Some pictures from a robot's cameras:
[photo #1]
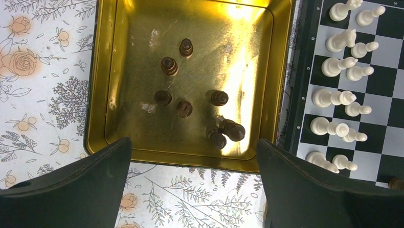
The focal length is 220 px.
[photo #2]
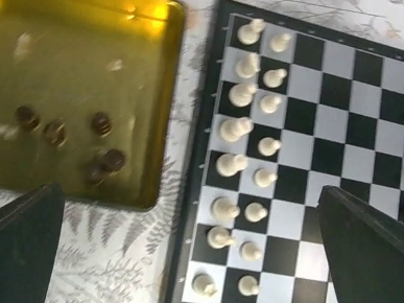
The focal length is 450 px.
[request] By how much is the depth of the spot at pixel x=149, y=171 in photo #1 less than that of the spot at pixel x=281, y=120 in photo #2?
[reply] 16.3 cm
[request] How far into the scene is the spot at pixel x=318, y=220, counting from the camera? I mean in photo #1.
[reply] 7.5 cm
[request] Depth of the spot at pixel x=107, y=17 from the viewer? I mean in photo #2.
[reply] 38.8 cm
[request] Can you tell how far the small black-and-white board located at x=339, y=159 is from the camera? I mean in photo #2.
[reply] 41.5 cm
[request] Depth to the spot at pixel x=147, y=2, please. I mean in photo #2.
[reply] 36.6 cm
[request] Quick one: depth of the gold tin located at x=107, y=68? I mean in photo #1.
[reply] 21.5 cm
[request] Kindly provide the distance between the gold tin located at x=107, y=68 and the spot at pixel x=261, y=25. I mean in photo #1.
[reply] 16.6 cm
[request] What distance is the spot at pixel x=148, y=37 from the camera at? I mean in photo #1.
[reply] 23.1 cm
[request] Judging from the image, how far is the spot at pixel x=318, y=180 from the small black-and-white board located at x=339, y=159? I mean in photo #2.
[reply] 2.9 cm
